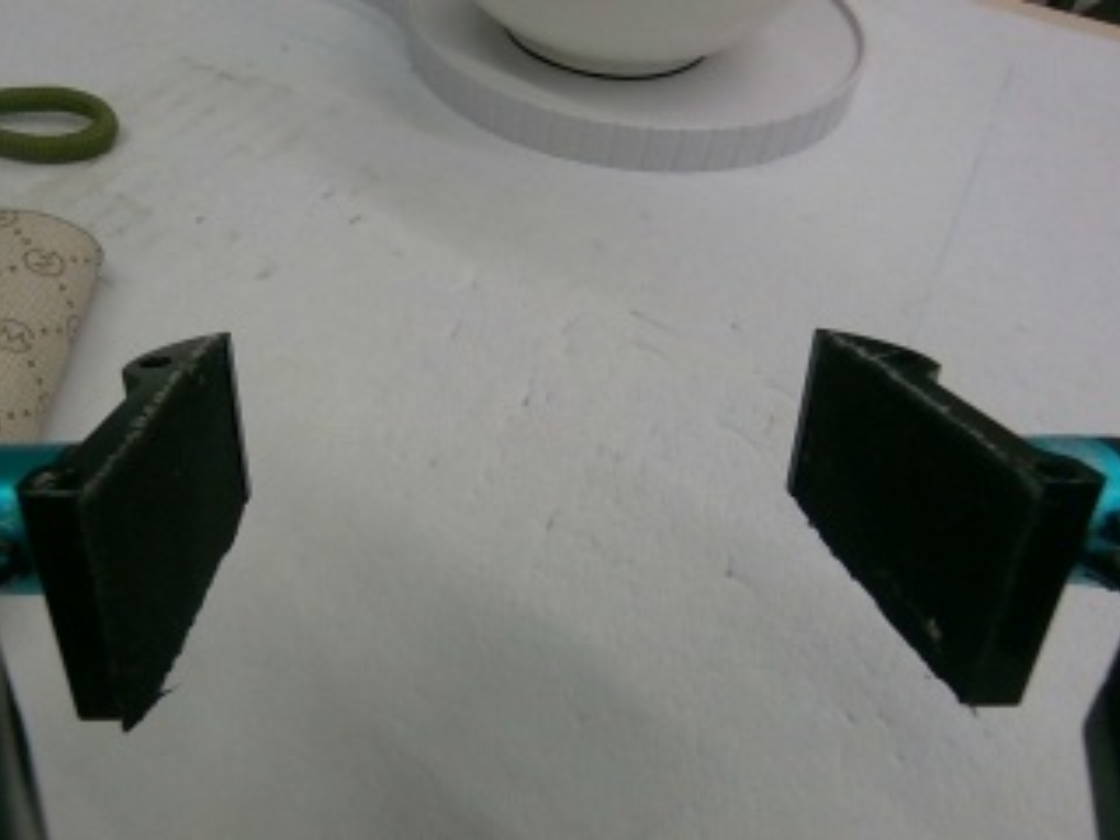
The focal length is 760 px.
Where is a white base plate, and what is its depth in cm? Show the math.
Pixel: (729, 113)
Endpoints: (432, 85), (852, 85)
Size in pixels = 852 − 432 = 420 px
Physical size ≈ 14.3 cm
Distance from the camera = focal length × physical size ÷ size in pixels = 760 × 14.3 ÷ 420 = 25.9 cm
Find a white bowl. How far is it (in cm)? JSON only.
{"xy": [631, 40], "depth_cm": 22.2}
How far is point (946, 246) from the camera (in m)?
0.224
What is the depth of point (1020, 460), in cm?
7.0
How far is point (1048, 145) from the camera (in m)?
0.262
